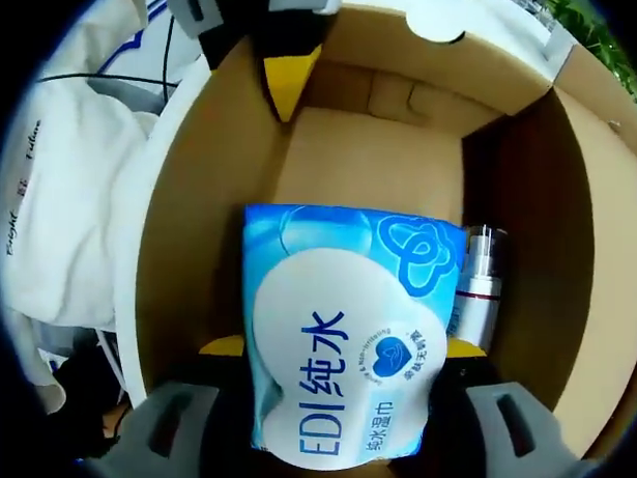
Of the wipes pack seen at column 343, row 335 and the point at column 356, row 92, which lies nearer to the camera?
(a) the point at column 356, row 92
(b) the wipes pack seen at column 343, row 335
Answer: (b)
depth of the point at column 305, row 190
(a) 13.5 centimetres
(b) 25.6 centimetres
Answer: (a)
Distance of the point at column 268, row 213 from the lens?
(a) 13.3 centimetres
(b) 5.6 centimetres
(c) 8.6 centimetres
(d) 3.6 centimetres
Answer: (c)
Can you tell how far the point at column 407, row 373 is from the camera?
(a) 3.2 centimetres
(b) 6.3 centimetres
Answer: (b)
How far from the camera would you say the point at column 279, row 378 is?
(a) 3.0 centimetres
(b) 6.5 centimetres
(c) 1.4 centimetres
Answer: (b)
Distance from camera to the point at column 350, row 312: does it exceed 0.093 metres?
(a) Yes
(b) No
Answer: (b)
